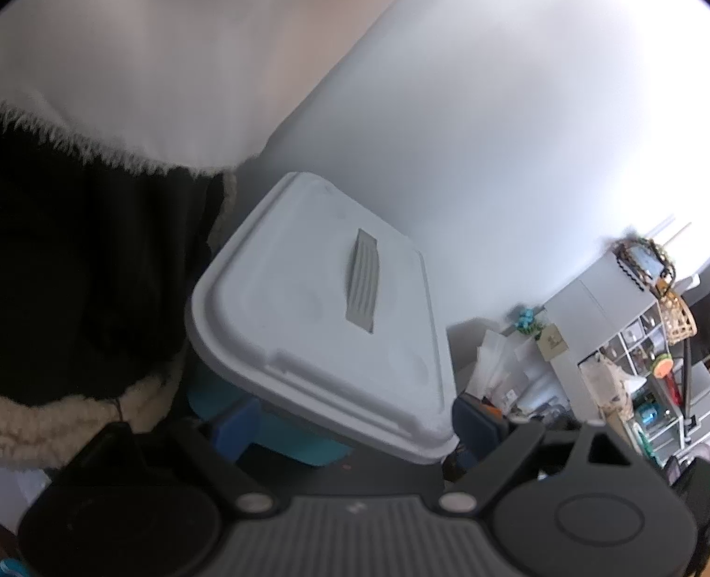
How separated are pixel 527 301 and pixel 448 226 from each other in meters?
0.285

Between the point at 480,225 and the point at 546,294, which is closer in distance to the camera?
the point at 480,225

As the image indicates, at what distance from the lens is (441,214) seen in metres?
0.662

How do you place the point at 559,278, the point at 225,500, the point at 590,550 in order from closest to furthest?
1. the point at 590,550
2. the point at 225,500
3. the point at 559,278

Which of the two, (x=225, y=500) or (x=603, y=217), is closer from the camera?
(x=225, y=500)

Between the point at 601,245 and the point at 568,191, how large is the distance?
0.573 ft

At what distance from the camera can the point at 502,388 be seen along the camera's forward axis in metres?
0.733

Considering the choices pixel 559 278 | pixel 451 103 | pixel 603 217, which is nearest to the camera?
pixel 451 103

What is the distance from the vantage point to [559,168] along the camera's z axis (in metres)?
0.586

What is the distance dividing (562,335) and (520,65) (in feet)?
1.954

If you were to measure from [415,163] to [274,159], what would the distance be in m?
0.257

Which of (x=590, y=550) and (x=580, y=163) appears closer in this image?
(x=590, y=550)

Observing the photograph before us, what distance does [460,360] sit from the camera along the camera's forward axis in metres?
0.872

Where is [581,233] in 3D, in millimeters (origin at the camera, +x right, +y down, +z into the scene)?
(502, -133, 657)

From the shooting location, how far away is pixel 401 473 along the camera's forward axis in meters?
0.415

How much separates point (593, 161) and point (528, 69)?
0.767 feet

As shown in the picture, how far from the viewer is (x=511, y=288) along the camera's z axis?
747 mm

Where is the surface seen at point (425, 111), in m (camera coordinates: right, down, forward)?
(0.122, -0.315, 0.555)

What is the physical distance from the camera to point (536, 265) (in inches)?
27.96

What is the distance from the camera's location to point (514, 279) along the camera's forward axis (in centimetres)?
73.3

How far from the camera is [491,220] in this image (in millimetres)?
664

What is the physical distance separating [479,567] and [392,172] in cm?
63.9

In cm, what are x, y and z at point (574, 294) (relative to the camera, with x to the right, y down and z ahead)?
(54.7, 0.4, 75.2)
